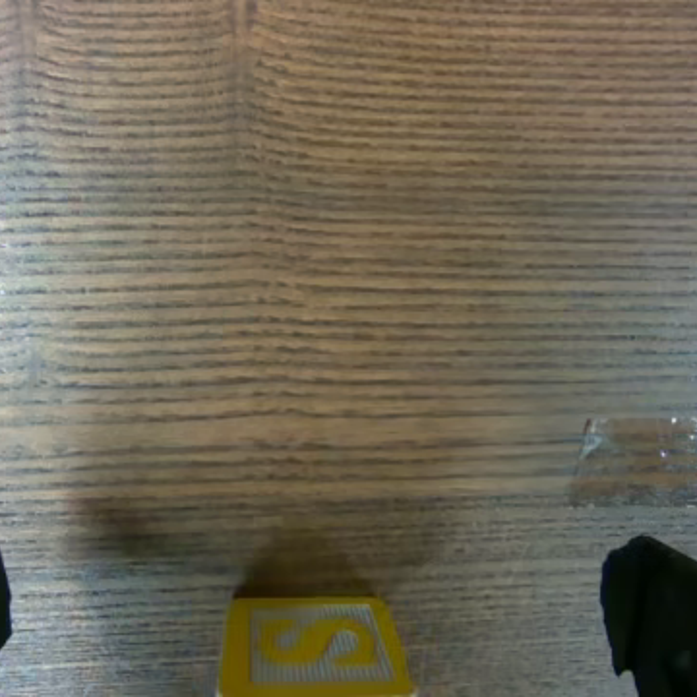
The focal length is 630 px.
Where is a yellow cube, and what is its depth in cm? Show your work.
Position in the image: (314, 649)
Edges: (225, 646), (401, 646)
Size in the image = 401 − 225 = 176 px
Real size ≈ 2.9 cm
Depth = focal length × real size ÷ size in the image = 630 × 2.9 ÷ 176 = 10.4 cm
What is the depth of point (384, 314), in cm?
11.6
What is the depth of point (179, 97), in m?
0.112
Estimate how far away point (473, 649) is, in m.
0.123
